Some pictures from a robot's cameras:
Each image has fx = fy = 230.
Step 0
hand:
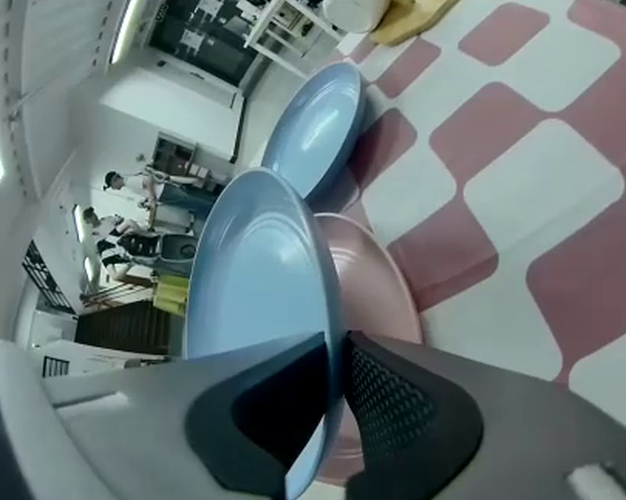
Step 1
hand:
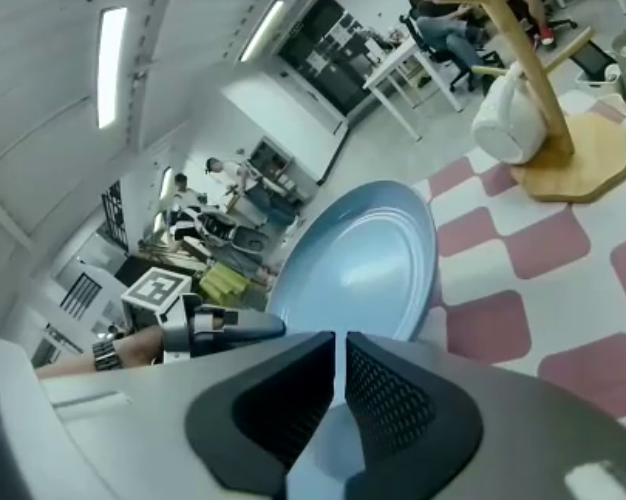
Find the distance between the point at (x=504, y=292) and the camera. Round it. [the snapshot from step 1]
About 0.2 m
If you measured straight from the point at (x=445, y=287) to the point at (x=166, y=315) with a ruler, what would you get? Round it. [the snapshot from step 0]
About 5.7 m
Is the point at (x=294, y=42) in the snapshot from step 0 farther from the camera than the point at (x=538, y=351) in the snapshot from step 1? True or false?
True
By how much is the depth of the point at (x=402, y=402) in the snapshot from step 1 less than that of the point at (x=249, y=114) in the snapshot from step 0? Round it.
3.8 m
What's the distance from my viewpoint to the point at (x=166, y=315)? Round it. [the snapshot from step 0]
About 4.7 m
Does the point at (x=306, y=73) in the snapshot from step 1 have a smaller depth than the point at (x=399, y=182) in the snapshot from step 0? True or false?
False
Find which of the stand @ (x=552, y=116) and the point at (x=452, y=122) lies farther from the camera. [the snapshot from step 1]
The point at (x=452, y=122)
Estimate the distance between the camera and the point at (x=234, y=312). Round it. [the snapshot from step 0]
About 0.2 m
